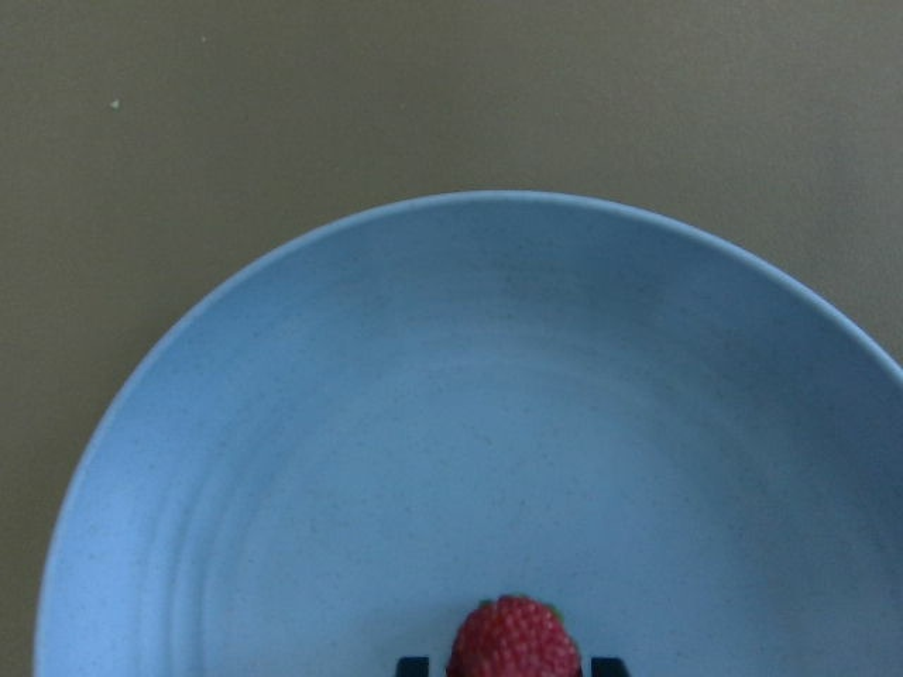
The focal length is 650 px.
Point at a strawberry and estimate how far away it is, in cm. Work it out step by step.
Location: (515, 639)
Edge pixels: (456, 636), (569, 636)
Apparent span = 569 - 456 = 113 px
Physical span ≈ 2.5 cm
Depth = focal length · physical span / apparent span = 650 · 2.5 / 113 = 14.4 cm
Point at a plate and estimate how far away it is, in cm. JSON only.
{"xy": [466, 425], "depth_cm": 17.3}
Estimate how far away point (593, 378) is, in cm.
16.7
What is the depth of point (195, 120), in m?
0.200
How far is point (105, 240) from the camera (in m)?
0.203
